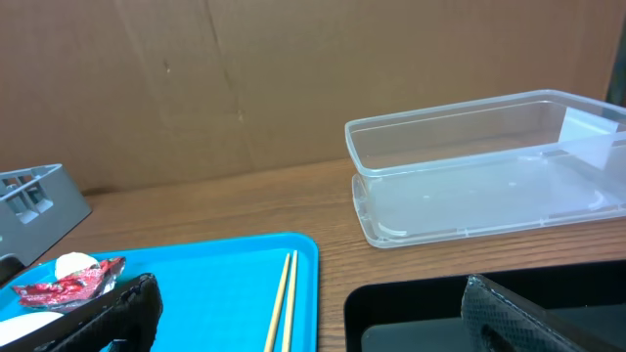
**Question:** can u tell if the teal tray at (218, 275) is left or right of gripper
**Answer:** left

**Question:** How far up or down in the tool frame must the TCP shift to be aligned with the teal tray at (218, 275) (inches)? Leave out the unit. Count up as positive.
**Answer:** -7.9

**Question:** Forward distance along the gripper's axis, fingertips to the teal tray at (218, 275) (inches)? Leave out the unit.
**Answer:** 9.0

